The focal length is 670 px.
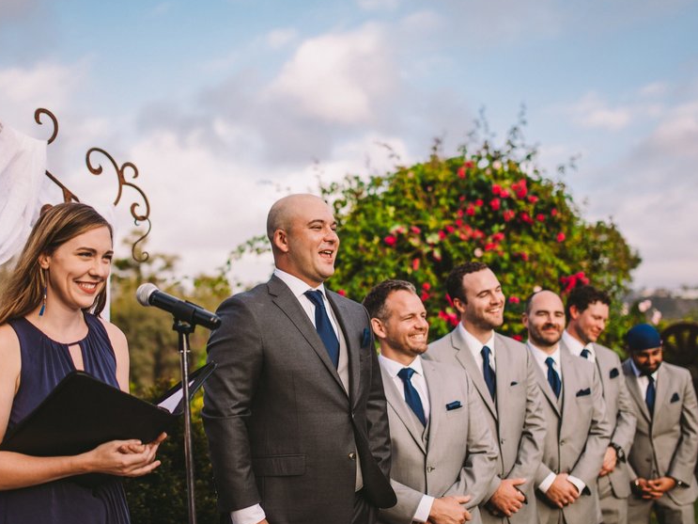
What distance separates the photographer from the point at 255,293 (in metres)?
3.06

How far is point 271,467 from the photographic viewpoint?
287 centimetres

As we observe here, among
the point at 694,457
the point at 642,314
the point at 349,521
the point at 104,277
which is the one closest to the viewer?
the point at 104,277

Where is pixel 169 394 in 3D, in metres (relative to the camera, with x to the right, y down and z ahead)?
(-0.68, 0.50, 2.51)

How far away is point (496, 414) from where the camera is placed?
162 inches

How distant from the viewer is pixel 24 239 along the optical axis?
432 centimetres

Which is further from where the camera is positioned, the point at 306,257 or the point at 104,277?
the point at 306,257

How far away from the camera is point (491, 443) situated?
3.81 meters

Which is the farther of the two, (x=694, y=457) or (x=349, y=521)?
(x=694, y=457)

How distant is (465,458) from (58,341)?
7.63 ft

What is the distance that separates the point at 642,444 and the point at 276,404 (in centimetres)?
377

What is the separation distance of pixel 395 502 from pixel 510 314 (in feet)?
9.99

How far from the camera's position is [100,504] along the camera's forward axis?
2.38m

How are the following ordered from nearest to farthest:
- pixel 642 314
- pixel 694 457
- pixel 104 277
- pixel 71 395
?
pixel 71 395 < pixel 104 277 < pixel 694 457 < pixel 642 314

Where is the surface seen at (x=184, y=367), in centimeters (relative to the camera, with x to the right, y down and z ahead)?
(-56, 36, 227)

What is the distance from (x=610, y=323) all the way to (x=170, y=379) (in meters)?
4.23

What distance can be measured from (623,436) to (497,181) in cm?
241

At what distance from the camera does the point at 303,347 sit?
299 centimetres

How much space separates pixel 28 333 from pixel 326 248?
135 cm

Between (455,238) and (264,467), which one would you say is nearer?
(264,467)

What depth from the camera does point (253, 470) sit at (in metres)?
2.87

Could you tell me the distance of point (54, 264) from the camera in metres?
2.43

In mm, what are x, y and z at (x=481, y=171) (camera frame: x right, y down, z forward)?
(1227, -837, 6255)
